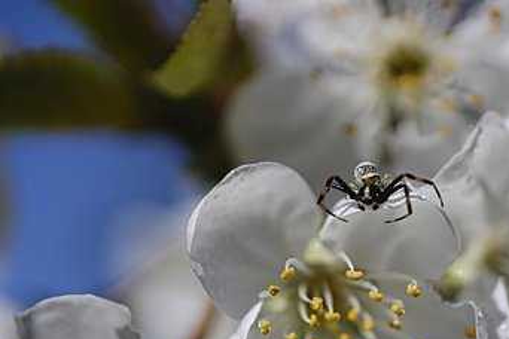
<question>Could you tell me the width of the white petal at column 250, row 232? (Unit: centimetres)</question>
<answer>Something like 1.3 centimetres.</answer>
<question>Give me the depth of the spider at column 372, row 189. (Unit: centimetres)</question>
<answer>Looks like 15.1 centimetres.</answer>
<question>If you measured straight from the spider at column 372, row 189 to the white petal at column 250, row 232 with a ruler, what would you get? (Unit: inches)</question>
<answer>I get 0.5 inches.</answer>
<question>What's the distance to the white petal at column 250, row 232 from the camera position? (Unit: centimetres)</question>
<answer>Its depth is about 15.4 centimetres.</answer>
